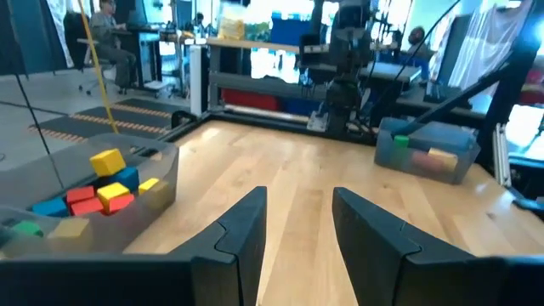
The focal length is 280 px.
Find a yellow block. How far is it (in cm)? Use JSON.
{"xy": [108, 164], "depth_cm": 41.0}
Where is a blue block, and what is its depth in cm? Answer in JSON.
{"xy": [52, 208], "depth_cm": 33.3}
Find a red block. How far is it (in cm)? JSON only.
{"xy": [78, 195], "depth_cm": 36.1}
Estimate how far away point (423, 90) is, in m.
1.333
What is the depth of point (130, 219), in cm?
32.6
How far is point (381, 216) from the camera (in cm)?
7.8
